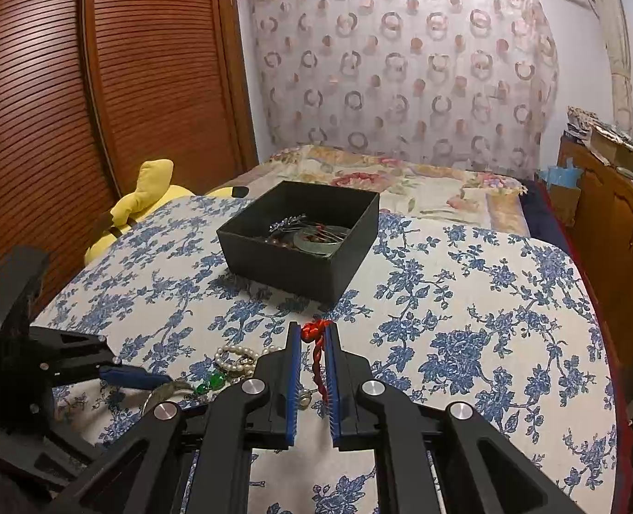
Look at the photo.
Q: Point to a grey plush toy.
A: I can't spot any grey plush toy.
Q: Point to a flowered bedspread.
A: (x=406, y=181)
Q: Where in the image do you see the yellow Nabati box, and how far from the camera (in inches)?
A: I can't spot any yellow Nabati box.
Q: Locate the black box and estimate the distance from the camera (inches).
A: (x=300, y=237), 12.1 in
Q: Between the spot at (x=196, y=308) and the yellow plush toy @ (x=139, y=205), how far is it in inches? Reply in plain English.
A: The segment joining the yellow plush toy @ (x=139, y=205) and the spot at (x=196, y=308) has a length of 22.3 in.
